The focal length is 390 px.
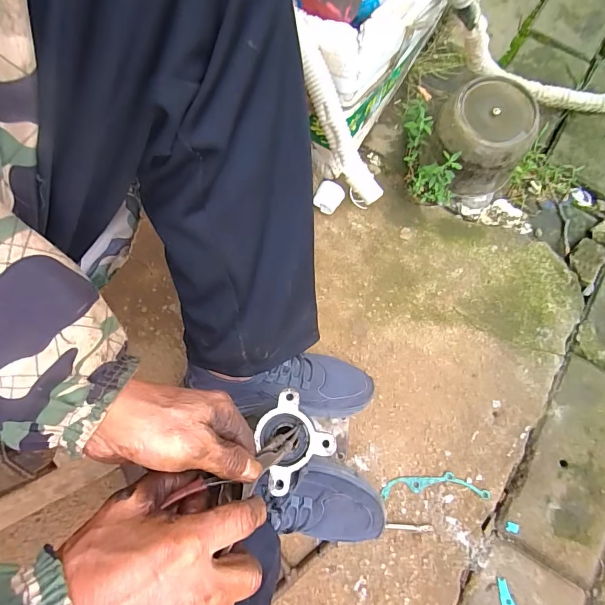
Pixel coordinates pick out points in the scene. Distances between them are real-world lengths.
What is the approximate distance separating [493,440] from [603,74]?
729 mm

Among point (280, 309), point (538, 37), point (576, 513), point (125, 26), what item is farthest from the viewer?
point (538, 37)

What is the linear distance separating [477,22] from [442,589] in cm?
76.1

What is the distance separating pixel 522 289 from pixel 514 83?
0.319m

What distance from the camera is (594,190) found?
708mm

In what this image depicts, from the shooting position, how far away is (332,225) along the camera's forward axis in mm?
685

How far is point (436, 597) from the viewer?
0.535 m

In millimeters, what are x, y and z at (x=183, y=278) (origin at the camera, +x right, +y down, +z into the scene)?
(-112, -22, 369)

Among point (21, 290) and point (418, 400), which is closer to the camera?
point (21, 290)

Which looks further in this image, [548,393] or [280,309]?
[548,393]

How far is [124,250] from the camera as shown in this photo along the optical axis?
0.441 meters

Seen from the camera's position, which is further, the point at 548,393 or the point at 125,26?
the point at 548,393

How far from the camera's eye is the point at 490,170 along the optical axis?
630 mm

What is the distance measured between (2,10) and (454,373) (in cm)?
62.5

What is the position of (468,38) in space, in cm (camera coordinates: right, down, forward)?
(23.0, -36.6, 54.3)

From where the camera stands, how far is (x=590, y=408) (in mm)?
601

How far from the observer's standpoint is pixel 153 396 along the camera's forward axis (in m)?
0.264

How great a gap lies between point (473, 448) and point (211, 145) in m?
0.557

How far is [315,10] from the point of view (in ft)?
1.425

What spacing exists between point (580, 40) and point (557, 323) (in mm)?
593

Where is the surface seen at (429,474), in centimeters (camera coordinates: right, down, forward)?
(18.5, 25.2, 57.2)

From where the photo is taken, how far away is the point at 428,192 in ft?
2.206

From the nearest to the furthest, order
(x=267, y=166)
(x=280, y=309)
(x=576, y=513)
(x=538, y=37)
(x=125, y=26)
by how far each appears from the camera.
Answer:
(x=125, y=26)
(x=267, y=166)
(x=280, y=309)
(x=576, y=513)
(x=538, y=37)
